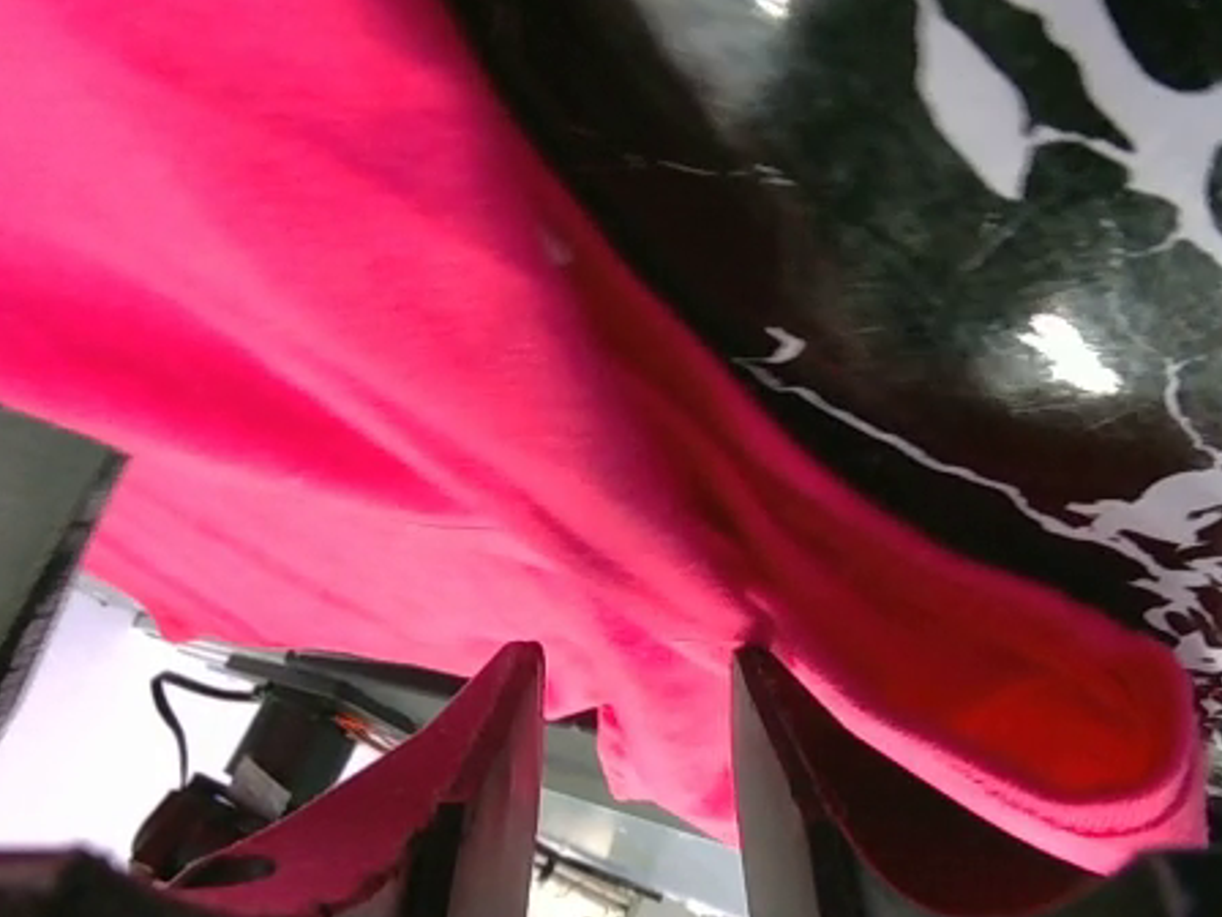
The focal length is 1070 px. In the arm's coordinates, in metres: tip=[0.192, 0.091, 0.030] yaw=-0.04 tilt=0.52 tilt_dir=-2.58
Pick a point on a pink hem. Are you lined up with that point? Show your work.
Pink hem: pixel (173, 211)
Where the gripper would land: (709, 504)
Gap right in the image ≈ -0.058 m
Gap up in the image ≈ 0.055 m
Image right, in the arm's axes = (cos(yaw), sin(yaw)) = (cos(-0.04), sin(-0.04)) = (0.999, -0.040)
Image up, in the arm's axes = (-sin(yaw), cos(yaw)) = (0.040, 0.999)
Move = gap right × image right + gap up × image up = -0.058 × (0.999, -0.040) + 0.055 × (0.040, 0.999) = (-0.056, 0.057) m
Target = tip + move = (0.192, 0.091) + (-0.056, 0.057) = (0.136, 0.148) m
Distance to move = √((-0.056)² + 0.057²) = 0.080 m
Lined up (within 0.02 m)? 0.080 ≥ 0.02, so no
